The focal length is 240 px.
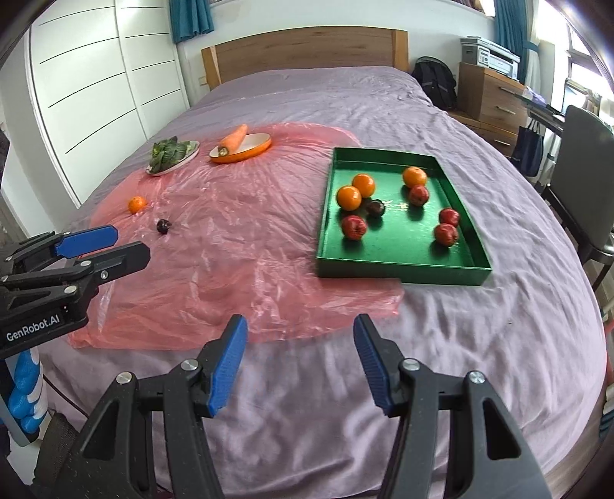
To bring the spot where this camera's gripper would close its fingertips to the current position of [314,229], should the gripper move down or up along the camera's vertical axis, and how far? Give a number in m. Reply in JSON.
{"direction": "up", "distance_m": 0.076}

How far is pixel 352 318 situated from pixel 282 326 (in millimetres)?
69

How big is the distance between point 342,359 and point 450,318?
0.125 metres

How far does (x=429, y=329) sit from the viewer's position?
0.208 metres

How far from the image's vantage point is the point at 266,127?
2.016 feet

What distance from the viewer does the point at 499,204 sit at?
314mm

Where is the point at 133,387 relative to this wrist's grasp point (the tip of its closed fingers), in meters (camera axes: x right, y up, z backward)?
(-0.059, -0.009, 0.071)

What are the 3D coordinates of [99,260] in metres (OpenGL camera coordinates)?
(-0.114, -0.001, -0.100)

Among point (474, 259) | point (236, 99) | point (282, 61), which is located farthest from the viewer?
point (282, 61)

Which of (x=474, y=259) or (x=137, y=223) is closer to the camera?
(x=474, y=259)

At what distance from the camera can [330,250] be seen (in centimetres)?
30.0

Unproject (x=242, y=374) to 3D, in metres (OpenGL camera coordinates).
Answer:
(-0.056, -0.114, -0.207)

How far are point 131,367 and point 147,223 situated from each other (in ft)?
0.967

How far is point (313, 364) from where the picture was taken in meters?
0.205

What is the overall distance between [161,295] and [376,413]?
286 millimetres

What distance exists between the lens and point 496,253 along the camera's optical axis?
254 millimetres

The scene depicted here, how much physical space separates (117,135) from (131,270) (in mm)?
1503

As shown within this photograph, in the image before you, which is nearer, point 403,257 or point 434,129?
point 403,257

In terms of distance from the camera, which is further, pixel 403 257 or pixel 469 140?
pixel 469 140

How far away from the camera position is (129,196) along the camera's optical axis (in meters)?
0.480

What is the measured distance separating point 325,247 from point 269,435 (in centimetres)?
22.7

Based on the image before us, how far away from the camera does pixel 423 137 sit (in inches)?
20.86

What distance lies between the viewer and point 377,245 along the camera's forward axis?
0.982 ft

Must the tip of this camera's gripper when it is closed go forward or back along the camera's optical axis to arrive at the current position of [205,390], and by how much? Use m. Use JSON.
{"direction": "back", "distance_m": 0.062}

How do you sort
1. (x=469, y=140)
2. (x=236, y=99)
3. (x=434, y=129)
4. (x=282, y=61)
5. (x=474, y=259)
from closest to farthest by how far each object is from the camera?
1. (x=474, y=259)
2. (x=469, y=140)
3. (x=434, y=129)
4. (x=236, y=99)
5. (x=282, y=61)

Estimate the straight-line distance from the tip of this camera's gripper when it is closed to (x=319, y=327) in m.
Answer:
0.099

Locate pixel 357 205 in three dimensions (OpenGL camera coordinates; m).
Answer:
(0.085, 0.076, -0.336)
